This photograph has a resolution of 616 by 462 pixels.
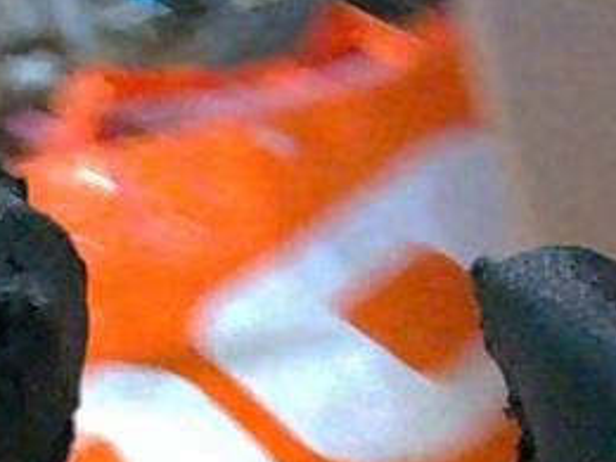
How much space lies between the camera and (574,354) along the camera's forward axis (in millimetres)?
82

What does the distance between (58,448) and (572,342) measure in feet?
0.144

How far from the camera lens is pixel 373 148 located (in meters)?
0.421

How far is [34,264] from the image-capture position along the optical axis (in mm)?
81

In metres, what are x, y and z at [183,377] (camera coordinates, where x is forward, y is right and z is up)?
(0.478, -0.063, -0.074)

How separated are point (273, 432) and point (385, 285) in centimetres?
9.7

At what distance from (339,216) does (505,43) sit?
0.169 m

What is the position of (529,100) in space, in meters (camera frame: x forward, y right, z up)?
(0.276, 0.063, 0.037)

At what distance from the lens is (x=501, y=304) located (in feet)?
0.318

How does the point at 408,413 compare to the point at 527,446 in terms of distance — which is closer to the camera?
the point at 527,446

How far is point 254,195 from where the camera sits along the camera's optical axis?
0.432m

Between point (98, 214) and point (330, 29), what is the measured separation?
180 millimetres

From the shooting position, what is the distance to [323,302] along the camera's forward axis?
440 mm

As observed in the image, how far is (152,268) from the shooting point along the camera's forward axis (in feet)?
1.524

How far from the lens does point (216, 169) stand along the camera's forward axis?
17.18 inches

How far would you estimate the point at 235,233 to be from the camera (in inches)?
17.36

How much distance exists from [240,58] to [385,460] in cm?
33.2

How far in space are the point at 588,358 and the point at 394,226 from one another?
0.350 metres

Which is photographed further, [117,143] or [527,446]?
[117,143]

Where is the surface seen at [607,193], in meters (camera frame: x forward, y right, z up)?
(0.282, 0.086, 0.011)
